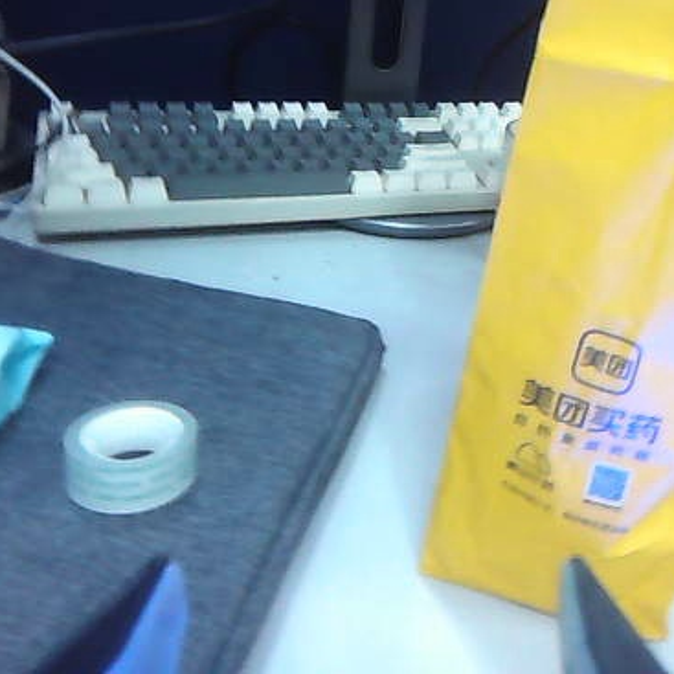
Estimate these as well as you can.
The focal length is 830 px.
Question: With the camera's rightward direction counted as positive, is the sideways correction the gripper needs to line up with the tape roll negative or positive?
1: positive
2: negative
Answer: 2

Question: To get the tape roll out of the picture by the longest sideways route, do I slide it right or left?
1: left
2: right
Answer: 2

